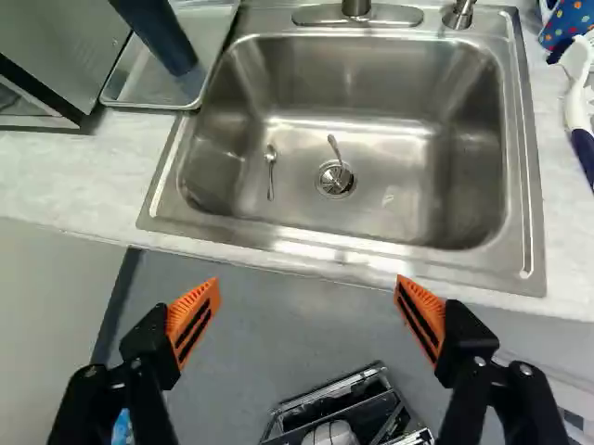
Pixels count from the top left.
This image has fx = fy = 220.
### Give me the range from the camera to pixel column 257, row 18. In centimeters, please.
About 45.1cm from the camera.

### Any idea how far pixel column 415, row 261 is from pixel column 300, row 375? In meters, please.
Best guess: 1.000m.

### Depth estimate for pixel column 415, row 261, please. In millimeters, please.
It's about 316mm away.

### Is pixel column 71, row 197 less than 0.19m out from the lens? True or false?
False

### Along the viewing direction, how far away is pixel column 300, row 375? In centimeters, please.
105.6cm or so.

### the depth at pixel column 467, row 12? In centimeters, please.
Close to 37.7cm.

